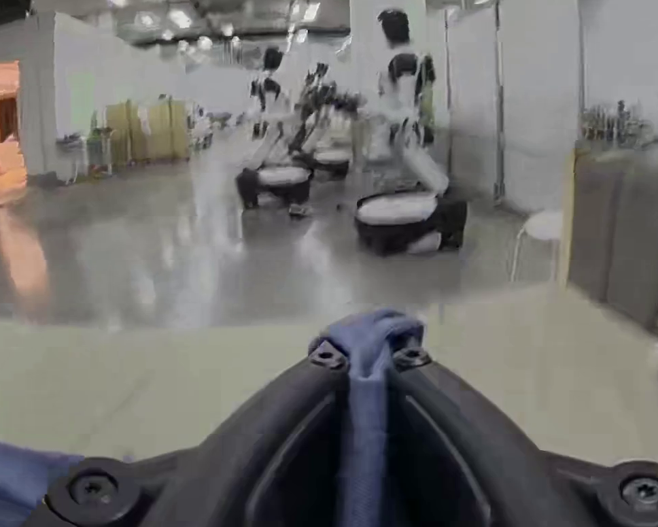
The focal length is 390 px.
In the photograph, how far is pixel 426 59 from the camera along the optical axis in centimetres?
193.6

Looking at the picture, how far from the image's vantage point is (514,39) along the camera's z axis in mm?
2293

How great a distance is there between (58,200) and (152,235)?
2821 millimetres

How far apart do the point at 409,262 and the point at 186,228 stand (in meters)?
2.09

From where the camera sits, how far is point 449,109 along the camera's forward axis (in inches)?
143.48

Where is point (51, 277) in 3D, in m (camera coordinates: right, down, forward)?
(-2.060, 0.222, 2.447)

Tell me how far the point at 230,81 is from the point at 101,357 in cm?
734.6

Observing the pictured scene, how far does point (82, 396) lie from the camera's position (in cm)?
62.0

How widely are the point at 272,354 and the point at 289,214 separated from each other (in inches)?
105.45

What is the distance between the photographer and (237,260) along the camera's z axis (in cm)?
261.8

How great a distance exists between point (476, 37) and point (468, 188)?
1.46 metres

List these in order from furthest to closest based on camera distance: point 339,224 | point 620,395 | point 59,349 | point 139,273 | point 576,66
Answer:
point 339,224, point 139,273, point 576,66, point 59,349, point 620,395

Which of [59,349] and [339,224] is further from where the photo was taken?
[339,224]

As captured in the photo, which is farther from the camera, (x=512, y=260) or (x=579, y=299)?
(x=512, y=260)

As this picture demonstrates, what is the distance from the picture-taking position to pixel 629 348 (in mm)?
587

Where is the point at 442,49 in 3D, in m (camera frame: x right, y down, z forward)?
(1.183, -2.224, 3.499)

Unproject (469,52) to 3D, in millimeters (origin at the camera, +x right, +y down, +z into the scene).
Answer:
(1285, -1910, 2997)

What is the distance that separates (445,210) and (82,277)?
8.254 feet

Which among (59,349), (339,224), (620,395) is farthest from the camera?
(339,224)

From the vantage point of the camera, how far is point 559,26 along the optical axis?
5.864 feet

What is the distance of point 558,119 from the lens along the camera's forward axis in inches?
81.11

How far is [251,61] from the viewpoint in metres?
6.79

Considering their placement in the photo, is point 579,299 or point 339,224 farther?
point 339,224
